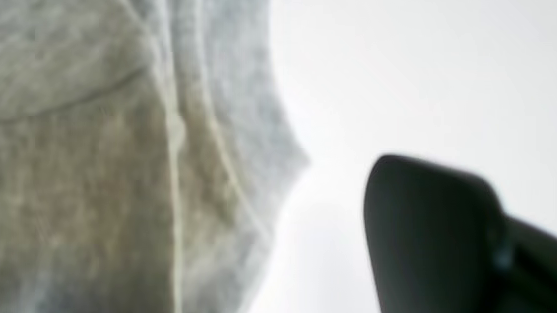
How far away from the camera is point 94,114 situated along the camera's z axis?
0.450 feet

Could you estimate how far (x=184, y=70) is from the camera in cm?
14.5

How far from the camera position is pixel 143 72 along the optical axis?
142 mm

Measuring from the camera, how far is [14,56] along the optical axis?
0.435 feet

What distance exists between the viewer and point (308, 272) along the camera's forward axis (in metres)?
0.167

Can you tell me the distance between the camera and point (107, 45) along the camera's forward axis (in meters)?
0.141

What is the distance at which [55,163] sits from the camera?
132 mm
